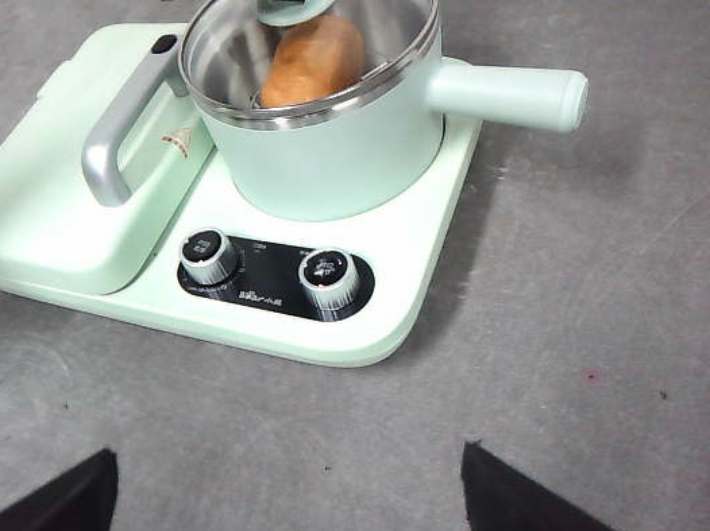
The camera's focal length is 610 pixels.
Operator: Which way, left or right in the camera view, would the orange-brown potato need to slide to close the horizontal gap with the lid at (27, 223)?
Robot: left
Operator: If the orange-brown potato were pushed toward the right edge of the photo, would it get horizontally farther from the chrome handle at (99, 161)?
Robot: yes
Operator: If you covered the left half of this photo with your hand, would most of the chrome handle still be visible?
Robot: no
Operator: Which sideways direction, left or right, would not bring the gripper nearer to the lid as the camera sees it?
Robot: right
